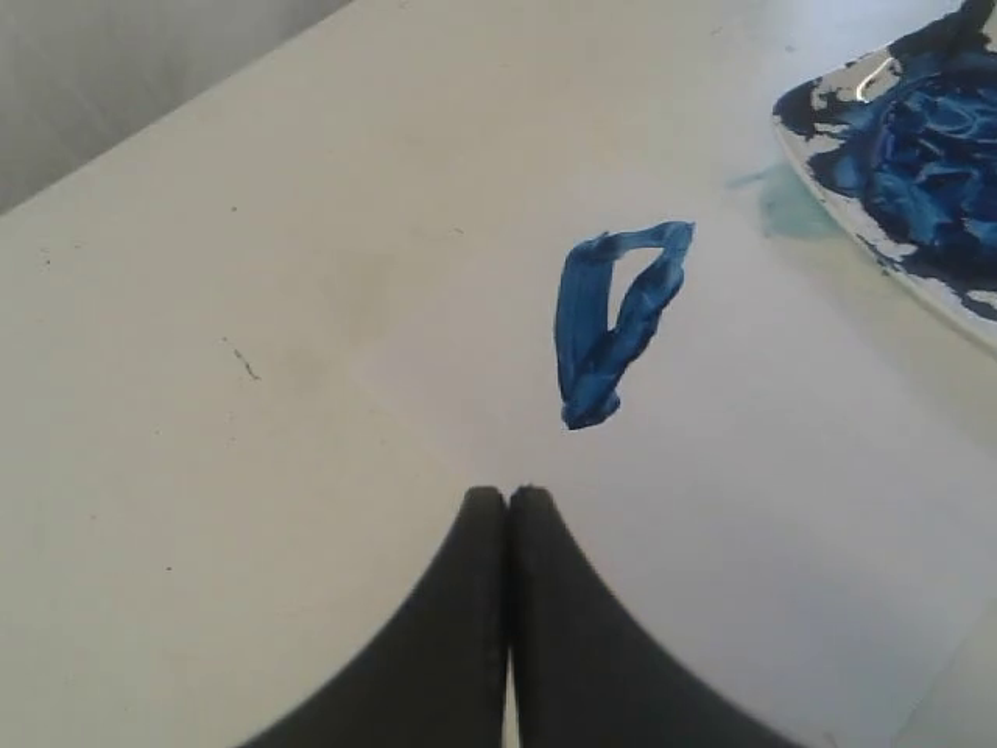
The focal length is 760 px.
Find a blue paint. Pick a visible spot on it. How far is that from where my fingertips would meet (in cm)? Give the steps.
Where the fingertips would meet: pixel (506, 543), depth ≈ 12.0 cm
Blue paint: pixel (597, 354), depth ≈ 38.9 cm
Ahead = object depth − fingertip depth = 38.9 − 12.0 = 26.9 cm
Right of the fingertips ≈ 5.0 cm
Down from the fingertips ≈ -2.4 cm
Total distance = √(ahead² + right² + down²) = √(26.9² + 5.0² + (-2.4)²) = 27.5 cm
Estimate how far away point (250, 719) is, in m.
0.326
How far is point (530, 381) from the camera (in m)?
0.393
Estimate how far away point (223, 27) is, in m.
0.629
